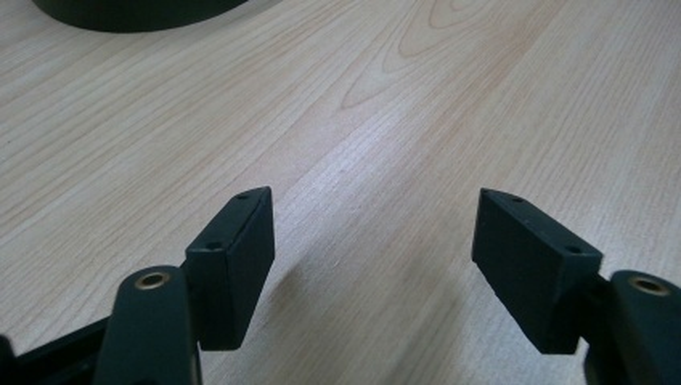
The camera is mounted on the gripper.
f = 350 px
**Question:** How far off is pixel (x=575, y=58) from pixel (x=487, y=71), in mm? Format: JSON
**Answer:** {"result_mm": 48}

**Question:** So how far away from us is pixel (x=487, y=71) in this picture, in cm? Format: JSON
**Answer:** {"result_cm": 16.7}

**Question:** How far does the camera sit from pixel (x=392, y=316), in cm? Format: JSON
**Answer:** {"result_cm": 10.8}

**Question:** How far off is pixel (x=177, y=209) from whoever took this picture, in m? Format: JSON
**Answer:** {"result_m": 0.127}

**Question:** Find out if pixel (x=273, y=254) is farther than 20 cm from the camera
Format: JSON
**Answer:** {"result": false}

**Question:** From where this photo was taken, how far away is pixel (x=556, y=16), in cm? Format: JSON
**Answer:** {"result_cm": 19.0}

